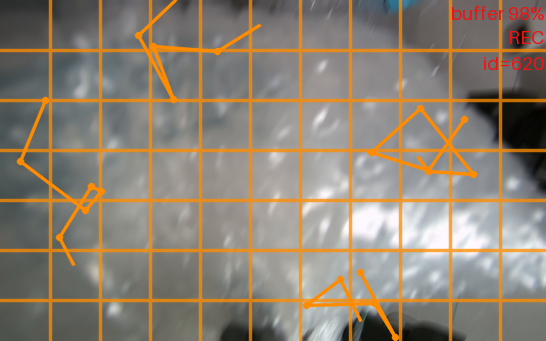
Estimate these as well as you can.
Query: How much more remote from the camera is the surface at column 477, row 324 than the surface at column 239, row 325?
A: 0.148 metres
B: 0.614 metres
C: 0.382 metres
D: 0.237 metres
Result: B
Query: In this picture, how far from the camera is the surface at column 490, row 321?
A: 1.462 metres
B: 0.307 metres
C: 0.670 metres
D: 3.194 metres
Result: C
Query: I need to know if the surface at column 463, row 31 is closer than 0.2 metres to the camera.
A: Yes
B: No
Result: B
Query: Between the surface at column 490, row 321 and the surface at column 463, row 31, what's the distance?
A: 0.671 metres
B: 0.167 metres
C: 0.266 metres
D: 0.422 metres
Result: A
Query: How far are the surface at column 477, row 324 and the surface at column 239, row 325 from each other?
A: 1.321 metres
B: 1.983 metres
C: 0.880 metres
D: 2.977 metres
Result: C
